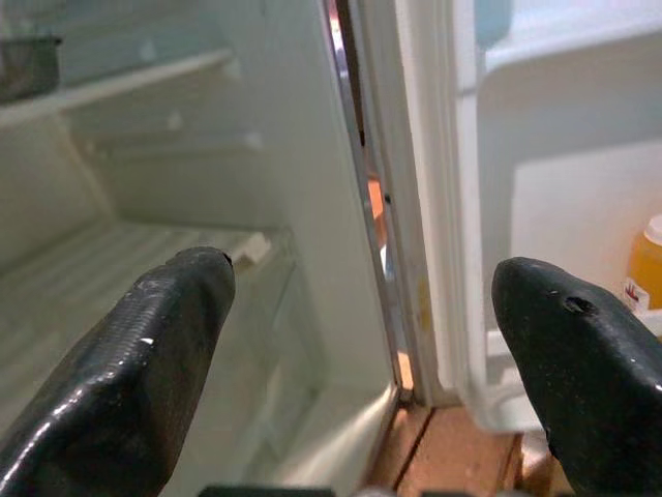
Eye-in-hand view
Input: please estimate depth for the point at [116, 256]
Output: 0.407 m
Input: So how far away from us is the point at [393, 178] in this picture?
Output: 0.353 m
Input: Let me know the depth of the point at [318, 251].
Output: 0.435 m
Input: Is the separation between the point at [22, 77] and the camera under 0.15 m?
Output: nope
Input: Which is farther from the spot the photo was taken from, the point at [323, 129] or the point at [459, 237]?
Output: the point at [323, 129]
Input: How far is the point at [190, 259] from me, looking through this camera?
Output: 0.086 m
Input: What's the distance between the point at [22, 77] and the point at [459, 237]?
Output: 0.288 m
